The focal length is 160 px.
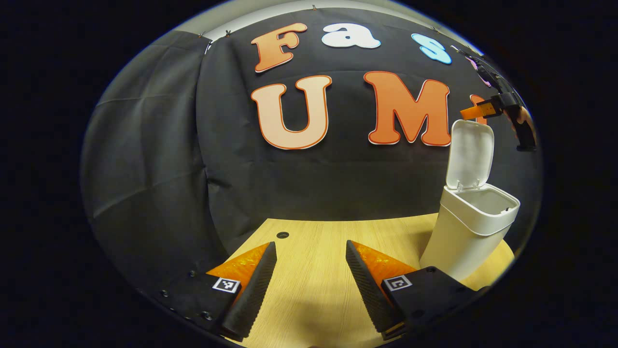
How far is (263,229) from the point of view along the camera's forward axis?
70.9cm

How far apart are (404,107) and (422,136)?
5.87 inches

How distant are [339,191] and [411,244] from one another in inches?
15.69

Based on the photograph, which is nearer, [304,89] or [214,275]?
[214,275]

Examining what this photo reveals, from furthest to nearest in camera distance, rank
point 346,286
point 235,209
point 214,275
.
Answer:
point 235,209, point 346,286, point 214,275

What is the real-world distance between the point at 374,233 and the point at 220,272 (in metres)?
0.641

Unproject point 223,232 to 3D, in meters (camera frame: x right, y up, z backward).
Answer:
(-0.379, -0.281, -0.579)

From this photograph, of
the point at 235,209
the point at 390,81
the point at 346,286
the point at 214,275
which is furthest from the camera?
the point at 235,209

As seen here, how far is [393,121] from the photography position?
482 mm

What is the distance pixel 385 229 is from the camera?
593mm

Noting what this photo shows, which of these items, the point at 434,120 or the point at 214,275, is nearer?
the point at 214,275

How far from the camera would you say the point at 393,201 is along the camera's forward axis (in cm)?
60.8

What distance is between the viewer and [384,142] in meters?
0.524

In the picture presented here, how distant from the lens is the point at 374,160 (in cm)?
56.4

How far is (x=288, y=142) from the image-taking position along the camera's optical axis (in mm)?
602

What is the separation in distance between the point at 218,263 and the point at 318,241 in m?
0.487

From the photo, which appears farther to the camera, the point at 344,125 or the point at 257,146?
the point at 257,146

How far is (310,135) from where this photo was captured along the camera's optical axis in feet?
1.882

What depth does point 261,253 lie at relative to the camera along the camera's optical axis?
11.8cm

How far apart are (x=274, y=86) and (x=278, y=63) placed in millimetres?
140

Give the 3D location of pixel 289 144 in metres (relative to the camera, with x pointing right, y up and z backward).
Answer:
(-0.074, 0.148, -0.603)

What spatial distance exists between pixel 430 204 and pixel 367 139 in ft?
1.528

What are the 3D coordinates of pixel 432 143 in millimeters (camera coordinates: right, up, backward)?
(496, 152, -460)
